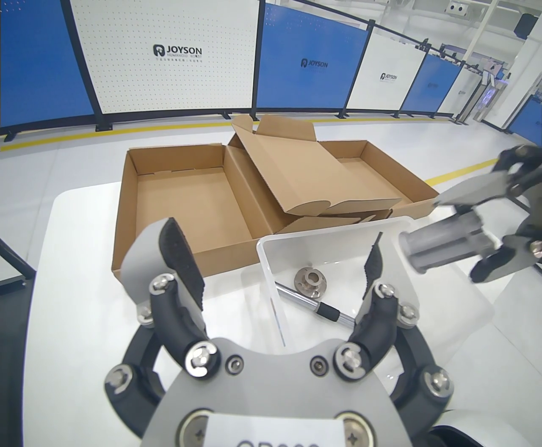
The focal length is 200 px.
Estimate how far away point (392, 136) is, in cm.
266.7
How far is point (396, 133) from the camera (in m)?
2.774
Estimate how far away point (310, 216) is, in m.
0.335
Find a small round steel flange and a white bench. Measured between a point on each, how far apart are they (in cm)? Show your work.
Small round steel flange: at (312, 281), depth ≈ 34.4 cm
White bench: at (71, 275), depth ≈ 32.0 cm
Gap across the image ≈ 40.4 cm
Depth gap = 34.4 − 32.0 = 2.4 cm
Straight-line distance = √(gap across the image² + depth gap²) = √(40.4² + 2.4²) = 40.5 cm
